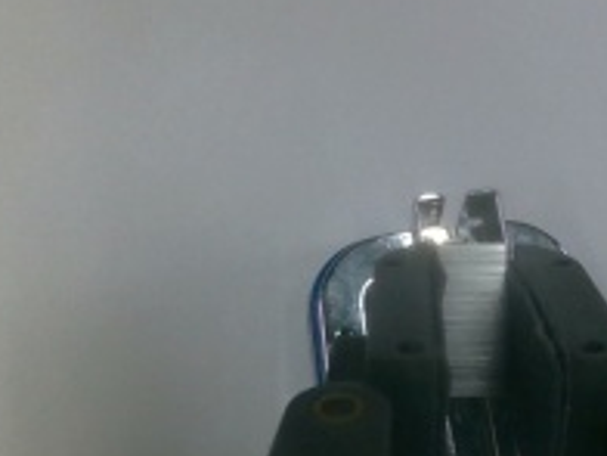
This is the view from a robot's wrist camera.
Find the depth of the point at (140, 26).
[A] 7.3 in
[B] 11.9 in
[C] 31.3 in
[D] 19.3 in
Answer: A
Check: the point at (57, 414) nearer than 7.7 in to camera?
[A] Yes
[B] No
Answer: A
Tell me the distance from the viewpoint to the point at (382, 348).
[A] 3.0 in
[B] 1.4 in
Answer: A
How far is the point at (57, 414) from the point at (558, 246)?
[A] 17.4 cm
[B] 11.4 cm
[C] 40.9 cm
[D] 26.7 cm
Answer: B
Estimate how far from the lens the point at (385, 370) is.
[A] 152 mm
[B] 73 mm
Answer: B
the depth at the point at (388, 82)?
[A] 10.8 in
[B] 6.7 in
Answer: B
